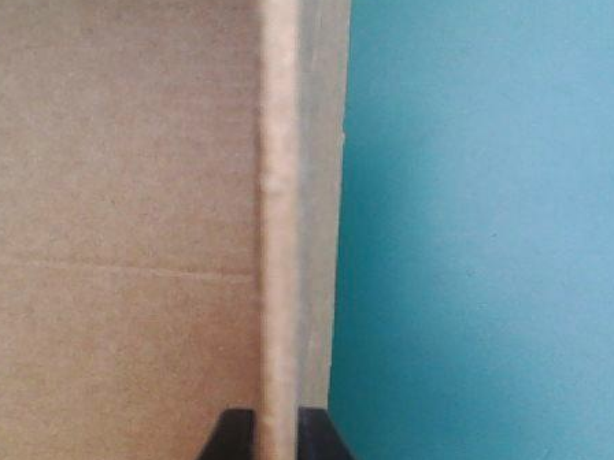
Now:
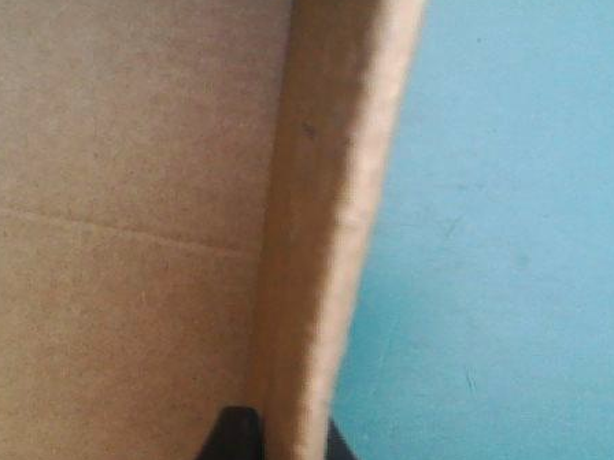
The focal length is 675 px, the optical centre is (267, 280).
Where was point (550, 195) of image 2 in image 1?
[525, 354]
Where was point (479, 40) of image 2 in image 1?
[484, 234]
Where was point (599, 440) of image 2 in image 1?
out of view
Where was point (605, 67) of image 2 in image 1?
[578, 268]
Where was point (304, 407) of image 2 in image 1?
moved
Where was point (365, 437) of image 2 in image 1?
out of view
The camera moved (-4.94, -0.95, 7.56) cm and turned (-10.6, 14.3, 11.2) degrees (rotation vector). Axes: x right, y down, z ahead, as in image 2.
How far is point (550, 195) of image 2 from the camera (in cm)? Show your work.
In image 1: (525, 354)
Lens distortion: small
With the camera's turn undone = (525, 354) rotated by (10.6, -14.3, -11.2) degrees = (343, 196)
Parallax in x = 343 - 550 = -207 px
Pixels from centre = 343 - 267 = 76 px
Depth = (focal length × move right - pixels from centre × move ahead) / parallax = (675 × (-4.94) - 76 × 7.56) / (-207) = (-3334.5 - 574.56) / (-207) = -3909.06 / (-207) = 18.9 cm
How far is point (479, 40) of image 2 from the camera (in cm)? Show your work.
In image 1: (484, 234)
Lens distortion: small
With the camera's turn undone = (484, 234) rotated by (10.6, -14.3, -11.2) degrees = (288, 86)
Parallax in x = 288 - 479 = -191 px
Pixels from centre = 288 - 267 = 21 px
Depth = (focal length × move right - pixels from centre × move ahead) / parallax = (675 × (-4.94) - 21 × 7.56) / (-191) = (-3334.5 - 158.76) / (-191) = -3493.26 / (-191) = 18.3 cm
